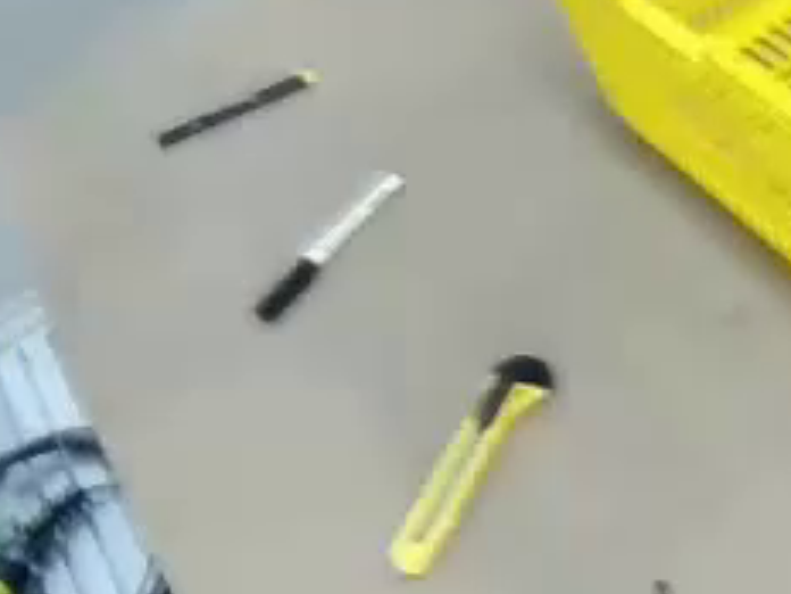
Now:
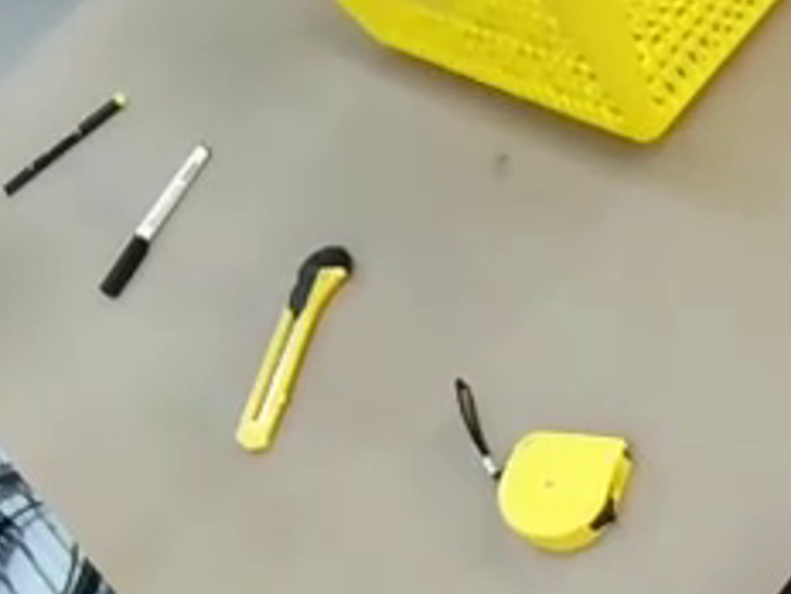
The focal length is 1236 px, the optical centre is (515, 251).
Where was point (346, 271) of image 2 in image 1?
[544, 391]
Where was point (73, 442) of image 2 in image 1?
[195, 484]
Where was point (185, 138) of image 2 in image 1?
[376, 156]
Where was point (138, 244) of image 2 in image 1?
[305, 267]
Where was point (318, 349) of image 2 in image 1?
[500, 475]
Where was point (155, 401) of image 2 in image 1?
[298, 470]
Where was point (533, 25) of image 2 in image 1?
out of view
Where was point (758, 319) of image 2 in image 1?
out of view
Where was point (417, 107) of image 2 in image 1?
[655, 214]
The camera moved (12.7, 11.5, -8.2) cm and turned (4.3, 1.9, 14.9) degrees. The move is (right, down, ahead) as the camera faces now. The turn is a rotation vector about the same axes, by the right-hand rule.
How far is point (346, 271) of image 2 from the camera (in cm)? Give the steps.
In image 1: (544, 391)
Lens distortion: small
Corrected for the turn = (544, 391) rotated by (-4.3, -1.9, -14.9) degrees = (551, 478)
Disparity in y = 478 - 271 = 207 px
Pixels from centre = 478 - 251 = 227 px
Depth = (focal length * move down - pixels from centre * move ahead) / disparity = (1236 * 11.5 - 227 * (-8.2)) / 207 = (14214 - (-1861.4)) / 207 = 16075.4 / 207 = 77.7 cm
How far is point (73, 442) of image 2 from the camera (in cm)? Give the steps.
In image 1: (195, 484)
Lens distortion: too large to triangulate
Depth ~ 78.4 cm
